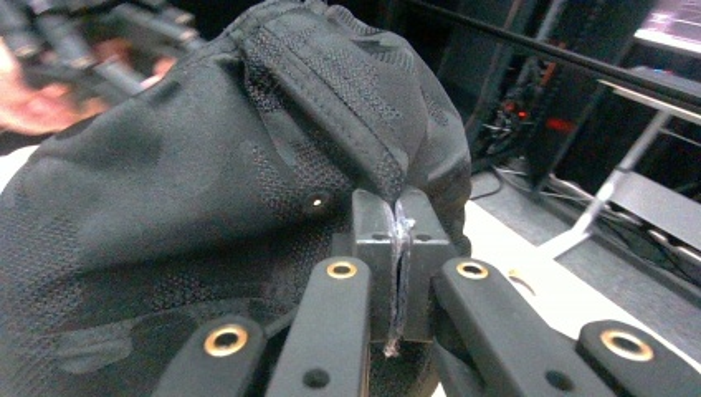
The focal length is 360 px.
(1) Could you estimate how much farther pixel (559, 205) is from the camera than pixel (599, 258)? Answer in m.
Solution: 0.286 m
(2) What's the depth of pixel (37, 300) in this frame? Answer in m.
Solution: 0.094 m
(3) Which is nearer to the camera, would you say: pixel (463, 326) or pixel (141, 136)?
Solution: Pixel (463, 326)
(4) How far does the camera sit from pixel (47, 283)? Answer in m.
Solution: 0.094 m
